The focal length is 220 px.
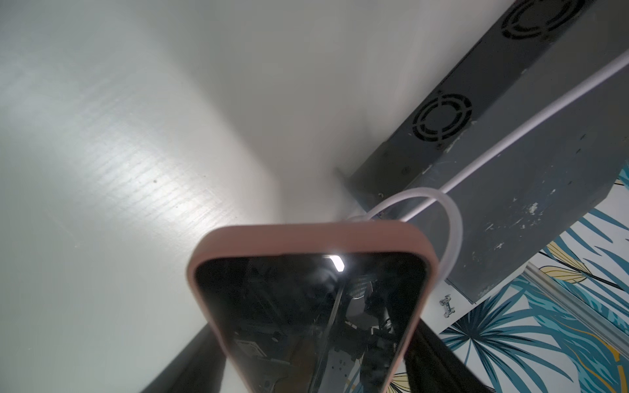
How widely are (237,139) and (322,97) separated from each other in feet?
0.19

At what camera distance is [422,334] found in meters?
0.08

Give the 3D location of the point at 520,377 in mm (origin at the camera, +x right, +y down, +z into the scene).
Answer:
(561, 464, 596)

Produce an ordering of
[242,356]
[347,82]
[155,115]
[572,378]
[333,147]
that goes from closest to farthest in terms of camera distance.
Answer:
1. [242,356]
2. [155,115]
3. [347,82]
4. [333,147]
5. [572,378]

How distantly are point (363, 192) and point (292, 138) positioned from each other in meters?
0.07

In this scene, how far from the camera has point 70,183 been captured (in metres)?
0.11

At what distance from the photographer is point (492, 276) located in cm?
36.9

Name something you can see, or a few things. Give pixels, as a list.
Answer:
- phone (306,306)

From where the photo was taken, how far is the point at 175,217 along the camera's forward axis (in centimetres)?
14.1

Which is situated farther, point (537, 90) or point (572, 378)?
point (572, 378)

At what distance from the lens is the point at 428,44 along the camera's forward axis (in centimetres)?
14.6

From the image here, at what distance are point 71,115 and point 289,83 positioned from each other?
10.1 cm

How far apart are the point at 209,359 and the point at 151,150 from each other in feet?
0.32

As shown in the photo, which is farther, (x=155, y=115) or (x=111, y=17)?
(x=155, y=115)

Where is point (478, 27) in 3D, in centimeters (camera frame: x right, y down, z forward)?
(11.5, -11.0, 15.3)

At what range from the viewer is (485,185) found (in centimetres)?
18.9

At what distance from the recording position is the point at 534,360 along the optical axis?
0.60 meters

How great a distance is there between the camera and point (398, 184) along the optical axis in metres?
0.15
